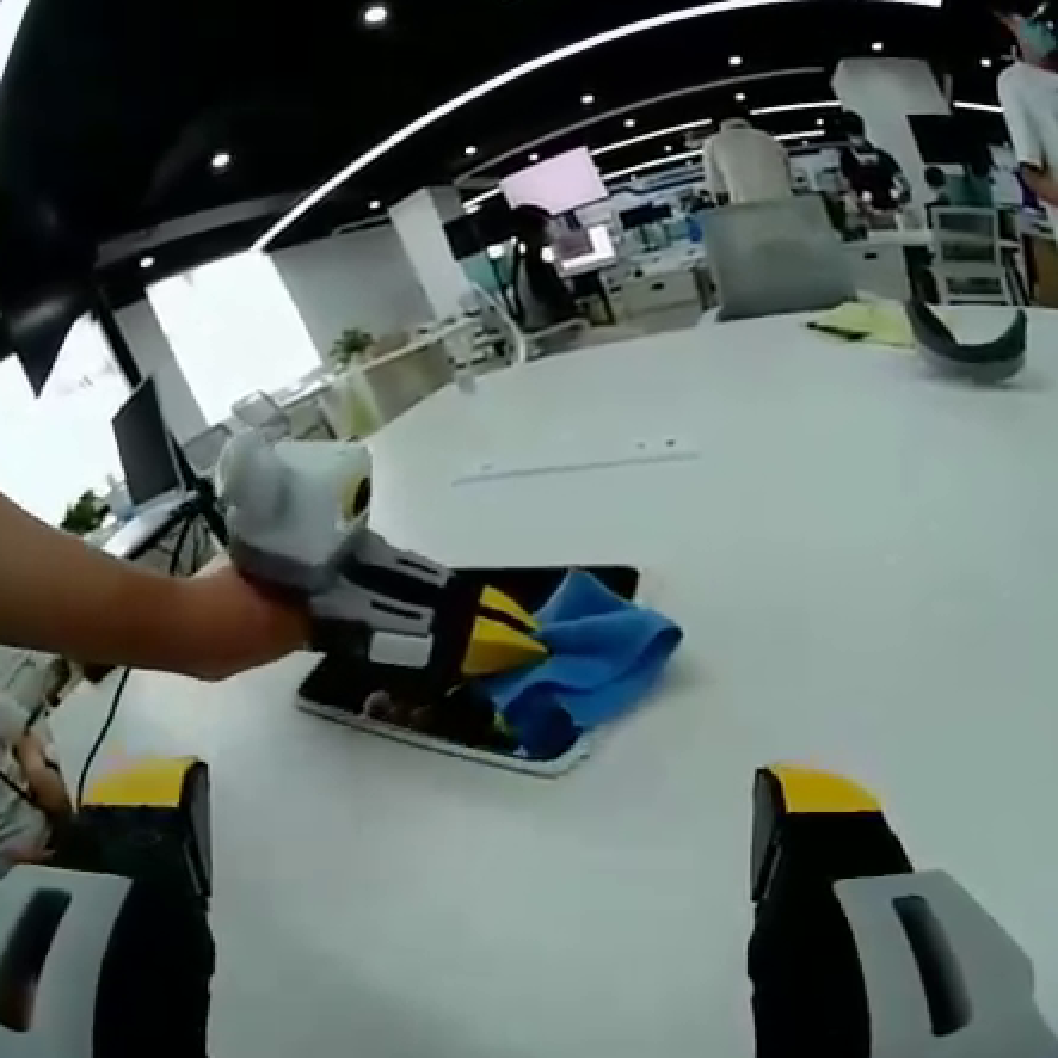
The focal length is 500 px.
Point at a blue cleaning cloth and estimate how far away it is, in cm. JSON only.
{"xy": [610, 643], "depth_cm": 24.6}
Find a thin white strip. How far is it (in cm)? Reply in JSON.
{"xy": [409, 130], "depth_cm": 318.9}
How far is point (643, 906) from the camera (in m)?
0.146
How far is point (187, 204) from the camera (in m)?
3.091
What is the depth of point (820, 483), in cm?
31.1
